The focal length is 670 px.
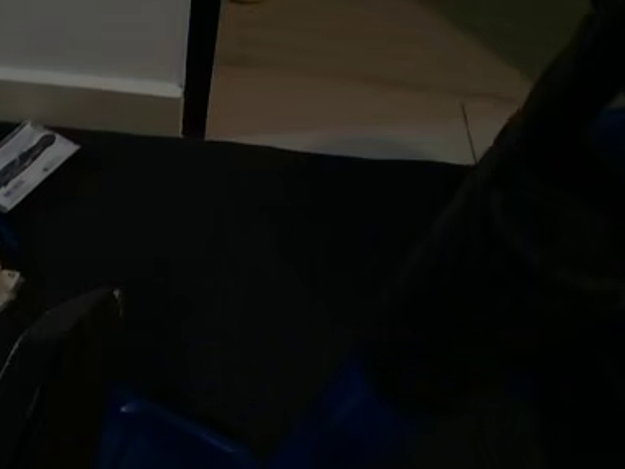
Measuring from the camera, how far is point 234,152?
864 mm

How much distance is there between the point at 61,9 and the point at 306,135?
36.0cm

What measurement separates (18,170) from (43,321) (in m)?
0.735

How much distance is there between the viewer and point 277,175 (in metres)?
0.860

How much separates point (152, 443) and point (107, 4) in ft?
1.490

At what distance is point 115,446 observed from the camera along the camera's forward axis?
2.090 ft

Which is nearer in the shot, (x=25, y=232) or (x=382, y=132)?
(x=25, y=232)

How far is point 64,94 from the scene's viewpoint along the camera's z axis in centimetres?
77.4

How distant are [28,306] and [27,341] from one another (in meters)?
0.657

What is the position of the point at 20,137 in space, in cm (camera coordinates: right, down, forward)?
(-35.7, -11.8, 78.0)

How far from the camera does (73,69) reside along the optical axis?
756mm

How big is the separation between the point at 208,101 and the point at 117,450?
0.418 m

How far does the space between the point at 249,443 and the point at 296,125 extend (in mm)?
432

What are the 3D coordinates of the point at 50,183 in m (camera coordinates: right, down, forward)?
(-0.316, -0.061, 0.774)

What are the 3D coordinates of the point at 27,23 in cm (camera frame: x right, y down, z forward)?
(-31.4, -23.1, 69.6)

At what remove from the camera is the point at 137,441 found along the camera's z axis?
2.113ft

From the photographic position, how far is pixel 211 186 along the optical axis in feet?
2.717

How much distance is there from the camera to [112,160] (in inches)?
32.06

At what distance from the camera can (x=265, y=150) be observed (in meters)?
0.877
